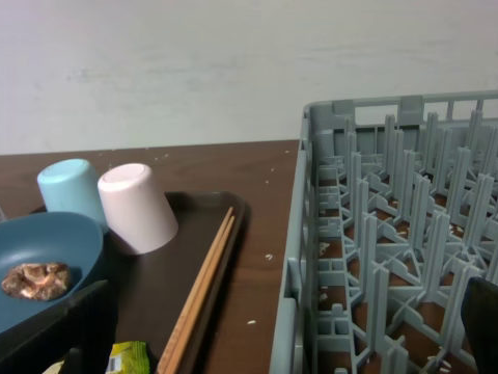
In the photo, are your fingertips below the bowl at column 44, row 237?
Yes
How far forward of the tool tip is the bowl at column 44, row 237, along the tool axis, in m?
0.238 meters
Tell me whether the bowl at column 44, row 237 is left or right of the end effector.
Left
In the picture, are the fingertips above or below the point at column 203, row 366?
Above
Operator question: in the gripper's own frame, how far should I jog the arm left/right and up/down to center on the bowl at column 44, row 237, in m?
Left by 0.276 meters; down by 0.134 meters
